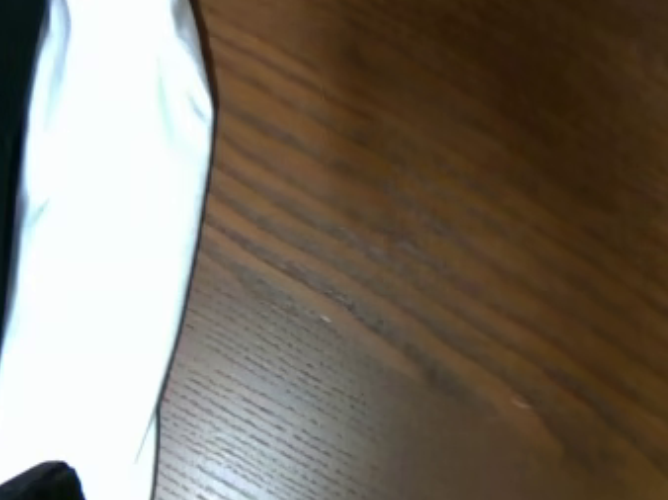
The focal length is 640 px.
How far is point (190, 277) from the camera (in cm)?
23.2
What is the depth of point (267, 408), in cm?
23.9
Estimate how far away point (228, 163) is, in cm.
23.0
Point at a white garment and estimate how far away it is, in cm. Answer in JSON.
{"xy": [117, 149], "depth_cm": 22.0}
